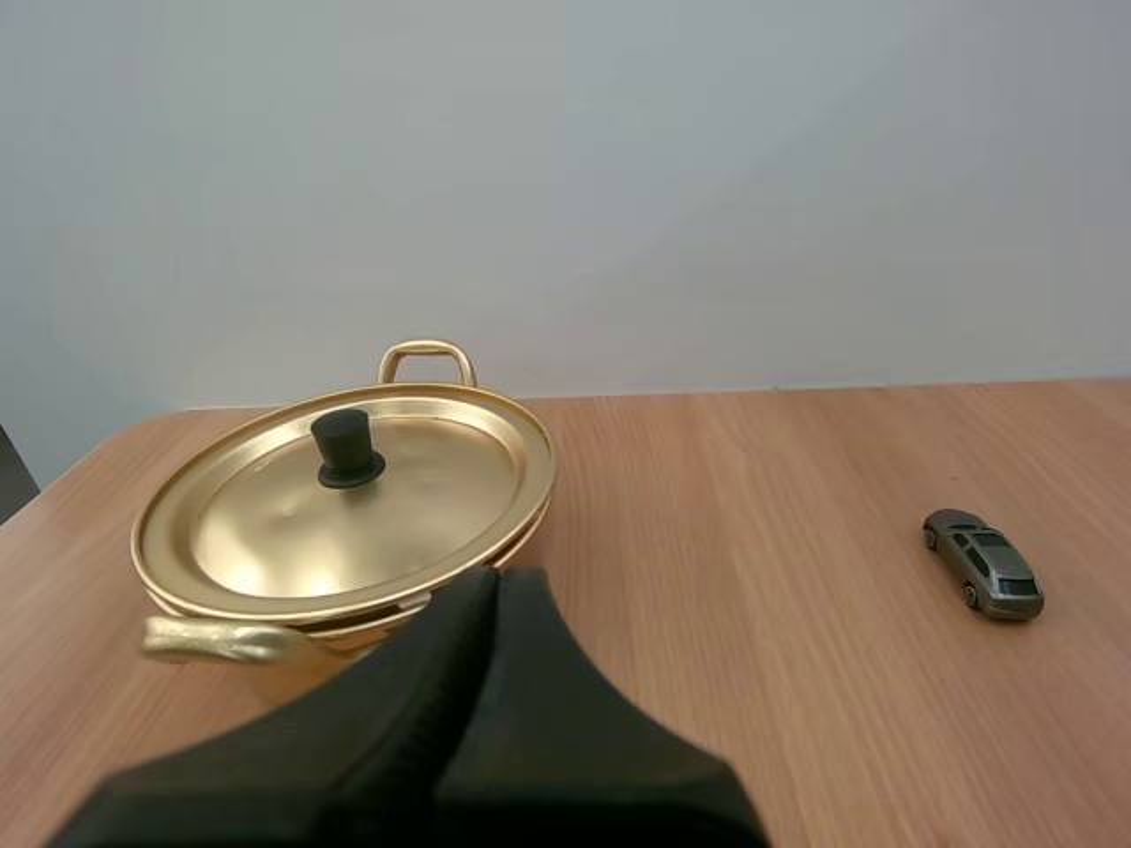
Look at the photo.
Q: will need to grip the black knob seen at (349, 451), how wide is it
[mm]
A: 20 mm
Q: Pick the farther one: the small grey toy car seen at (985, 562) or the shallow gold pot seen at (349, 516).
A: the small grey toy car
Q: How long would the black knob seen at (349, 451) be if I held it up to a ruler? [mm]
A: 32 mm
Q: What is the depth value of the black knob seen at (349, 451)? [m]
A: 0.272 m
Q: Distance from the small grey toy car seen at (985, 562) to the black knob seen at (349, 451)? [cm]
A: 27.5 cm
